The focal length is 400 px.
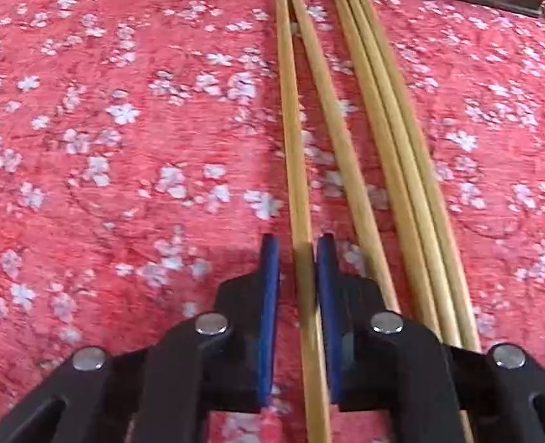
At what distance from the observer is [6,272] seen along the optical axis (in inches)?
4.81

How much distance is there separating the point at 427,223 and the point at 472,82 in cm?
9.7

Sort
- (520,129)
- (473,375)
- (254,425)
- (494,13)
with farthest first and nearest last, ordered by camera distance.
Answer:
(494,13) > (520,129) > (254,425) > (473,375)

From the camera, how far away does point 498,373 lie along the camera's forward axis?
64 millimetres

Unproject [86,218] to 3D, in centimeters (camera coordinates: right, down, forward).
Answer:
(-6.8, 0.1, 13.4)

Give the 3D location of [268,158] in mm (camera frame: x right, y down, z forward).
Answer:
(-2, -24, 152)

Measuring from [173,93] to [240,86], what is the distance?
0.03 metres

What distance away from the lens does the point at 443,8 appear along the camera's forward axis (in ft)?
0.69

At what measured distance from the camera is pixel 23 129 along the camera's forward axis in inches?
5.76

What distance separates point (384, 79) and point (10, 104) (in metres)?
0.17

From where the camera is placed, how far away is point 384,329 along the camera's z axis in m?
0.08

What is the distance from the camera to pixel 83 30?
0.571ft

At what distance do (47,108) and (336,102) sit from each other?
12.8 cm

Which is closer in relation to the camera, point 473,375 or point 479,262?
point 473,375

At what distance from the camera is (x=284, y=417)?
11.4 cm

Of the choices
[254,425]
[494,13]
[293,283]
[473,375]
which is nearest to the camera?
[473,375]

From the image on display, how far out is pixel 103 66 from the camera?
164 millimetres

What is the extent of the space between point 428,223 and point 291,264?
0.172ft

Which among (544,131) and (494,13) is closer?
(544,131)

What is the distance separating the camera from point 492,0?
0.22m

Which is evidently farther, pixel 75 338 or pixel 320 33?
pixel 320 33

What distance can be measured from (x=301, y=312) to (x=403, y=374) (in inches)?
2.41

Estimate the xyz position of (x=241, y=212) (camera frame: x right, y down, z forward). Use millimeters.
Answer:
(-11, -3, 142)
